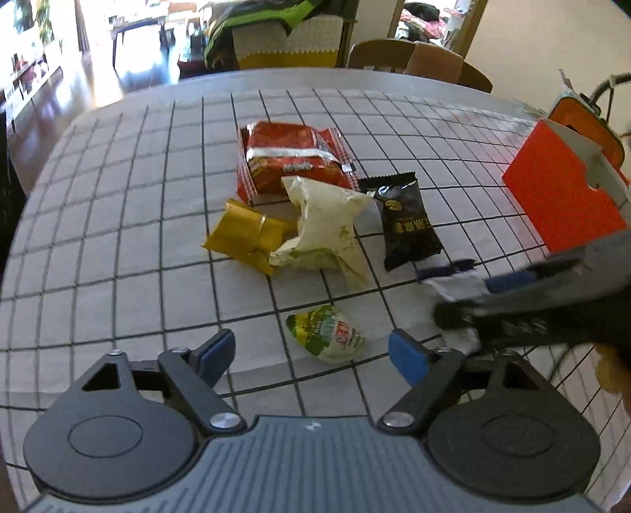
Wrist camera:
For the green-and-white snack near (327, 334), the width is 4 cm.
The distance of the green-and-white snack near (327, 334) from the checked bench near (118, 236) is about 18 cm.
